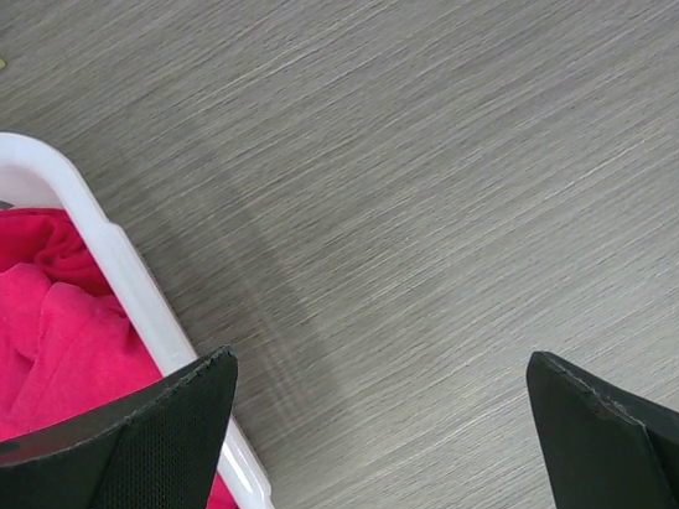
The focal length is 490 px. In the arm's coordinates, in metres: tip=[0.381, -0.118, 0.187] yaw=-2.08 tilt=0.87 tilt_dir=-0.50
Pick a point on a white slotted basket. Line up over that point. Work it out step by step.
White slotted basket: at (37, 176)
Where the gripper would land: (394, 326)
Error right in the image ≈ -0.156 m
Error up in the image ≈ 0.074 m
Image right, in the arm's axes = (cos(yaw), sin(yaw)) = (cos(-2.08), sin(-2.08)) = (-0.487, -0.873)
Image up, in the arm's axes = (-sin(yaw), cos(yaw)) = (0.873, -0.487)
Move = error right × image right + error up × image up = -0.156 × (-0.487, -0.873) + 0.074 × (0.873, -0.487) = (0.141, 0.100) m
New position = tip + move = (0.381, -0.118) + (0.141, 0.100) = (0.522, -0.018) m
Length of the move = √(0.141² + 0.100²) = 0.173 m
Lined up already (within 0.02 m)? 0.173 ≥ 0.02, so no
